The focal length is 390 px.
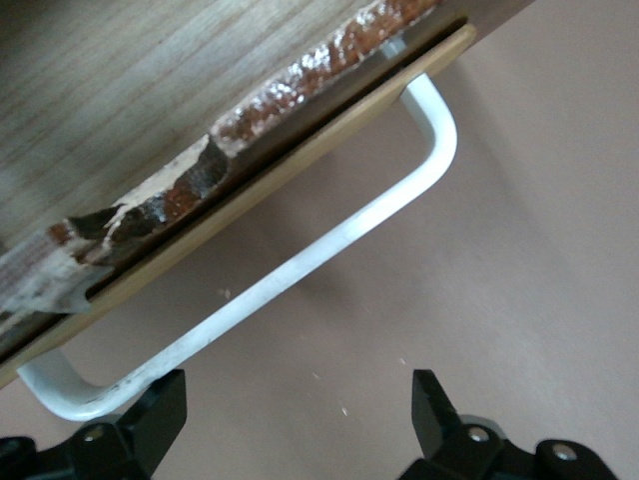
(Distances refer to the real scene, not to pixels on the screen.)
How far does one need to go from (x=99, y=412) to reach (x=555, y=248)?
0.284 metres

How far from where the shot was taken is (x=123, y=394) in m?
0.135

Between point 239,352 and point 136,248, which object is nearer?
point 136,248

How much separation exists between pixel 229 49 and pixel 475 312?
0.231m

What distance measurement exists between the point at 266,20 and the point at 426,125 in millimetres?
129

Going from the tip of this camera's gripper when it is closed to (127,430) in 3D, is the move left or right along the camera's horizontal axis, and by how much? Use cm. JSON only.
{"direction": "left", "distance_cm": 4.7}

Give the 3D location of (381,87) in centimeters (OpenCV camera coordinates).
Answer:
(1.9, -5.1, 12.4)

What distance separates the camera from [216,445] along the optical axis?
28.4 cm

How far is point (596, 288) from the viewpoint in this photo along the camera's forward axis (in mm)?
269

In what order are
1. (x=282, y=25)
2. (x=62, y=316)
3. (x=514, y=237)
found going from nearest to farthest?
(x=62, y=316) < (x=282, y=25) < (x=514, y=237)

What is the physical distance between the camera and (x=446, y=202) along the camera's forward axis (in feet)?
0.900

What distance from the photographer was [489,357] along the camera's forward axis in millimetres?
273

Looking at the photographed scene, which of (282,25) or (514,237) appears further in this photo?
(514,237)

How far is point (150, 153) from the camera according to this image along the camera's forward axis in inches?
8.53

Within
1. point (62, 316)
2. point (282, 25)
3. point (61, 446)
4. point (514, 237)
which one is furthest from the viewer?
point (514, 237)

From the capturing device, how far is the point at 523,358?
10.72 inches

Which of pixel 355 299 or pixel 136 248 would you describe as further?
pixel 355 299

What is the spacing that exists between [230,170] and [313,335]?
198mm

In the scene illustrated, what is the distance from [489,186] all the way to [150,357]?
0.909 ft

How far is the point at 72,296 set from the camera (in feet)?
0.362

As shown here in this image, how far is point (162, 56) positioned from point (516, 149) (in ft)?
0.774

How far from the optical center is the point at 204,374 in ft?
0.933

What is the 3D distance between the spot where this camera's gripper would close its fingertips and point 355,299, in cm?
12.1

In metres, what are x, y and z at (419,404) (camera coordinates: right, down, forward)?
(0.035, 0.057, 0.137)

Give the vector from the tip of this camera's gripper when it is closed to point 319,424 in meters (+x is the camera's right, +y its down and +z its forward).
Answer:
(0.008, 0.068, 0.115)

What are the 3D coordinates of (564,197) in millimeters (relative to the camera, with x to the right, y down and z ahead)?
(170, -33, 270)

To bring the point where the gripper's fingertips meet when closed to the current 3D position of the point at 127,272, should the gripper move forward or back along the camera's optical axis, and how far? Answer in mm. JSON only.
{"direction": "back", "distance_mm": 37}
